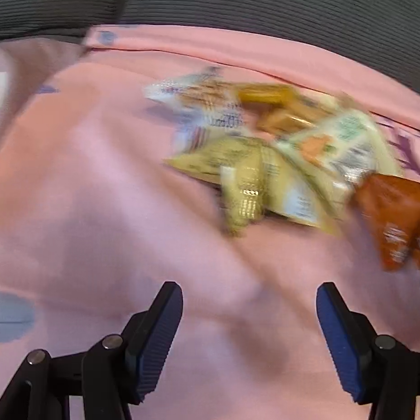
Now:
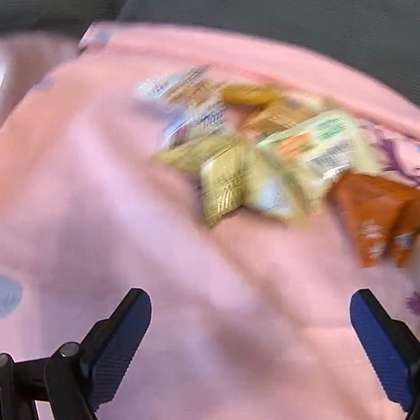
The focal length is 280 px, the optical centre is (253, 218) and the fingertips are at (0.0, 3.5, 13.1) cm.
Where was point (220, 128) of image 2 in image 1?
[239, 130]
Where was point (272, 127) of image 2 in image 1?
[291, 128]
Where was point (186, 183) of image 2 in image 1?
[204, 189]
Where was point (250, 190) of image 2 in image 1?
[275, 195]
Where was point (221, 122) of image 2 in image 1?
[239, 124]
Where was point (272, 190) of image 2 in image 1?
[297, 194]
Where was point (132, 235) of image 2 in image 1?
[149, 245]
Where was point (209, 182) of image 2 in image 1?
[230, 188]
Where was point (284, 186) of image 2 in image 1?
[308, 190]
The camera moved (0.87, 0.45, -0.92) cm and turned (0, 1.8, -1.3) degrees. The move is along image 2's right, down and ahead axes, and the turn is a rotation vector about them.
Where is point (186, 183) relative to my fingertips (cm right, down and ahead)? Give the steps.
Same point in image 1: (204, 189)
Lens distortion: small
Corrected for the turn = (204, 189) rotated by (0, -1.8, 1.3) degrees = (196, 188)
Parallax in x = 196 - 186 = 10 px
Pixels from centre = 196 - 253 = -57 px
Depth = (focal length * move right - pixels from centre * move ahead) / parallax = (280 * 0.87 - (-57) * (-0.92)) / 10 = (243.6 - 52.44) / 10 = 191.16 / 10 = 19.1 cm
Right of the camera = (x - centre x) * depth / focal length = (186 - 253) * 19.1 / 280 = -4.6 cm
Down from the camera = (y - centre y) * depth / focal length = (183 - 218) * 19.1 / 280 = -2.4 cm
Offset = (right, down, depth) - fingertips = (-4.6, -2.4, 19.1) - (0.0, 3.5, 13.1) = (-4.6, -5.9, 6.0) cm
If I closed now, would that point be between the fingertips? no
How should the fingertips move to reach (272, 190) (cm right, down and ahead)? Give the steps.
Same point in image 1: (297, 194)
Lens distortion: small
Corrected for the turn = (297, 194) rotated by (0, -1.8, 1.3) degrees = (289, 195)
Parallax in x = 289 - 272 = 17 px
Pixels from centre = 289 - 253 = 36 px
Depth = (focal length * move right - pixels from centre * move ahead) / parallax = (280 * 0.87 - 36 * (-0.92)) / 17 = (243.6 - (-33.12)) / 17 = 276.72 / 17 = 16.3 cm
Right of the camera = (x - centre x) * depth / focal length = (272 - 253) * 16.3 / 280 = 1.1 cm
Down from the camera = (y - centre y) * depth / focal length = (190 - 218) * 16.3 / 280 = -1.6 cm
Offset = (right, down, depth) - fingertips = (1.1, -1.6, 16.3) - (0.0, 3.5, 13.1) = (1.1, -5.1, 3.2) cm
If I closed now, would that point be between the fingertips? no
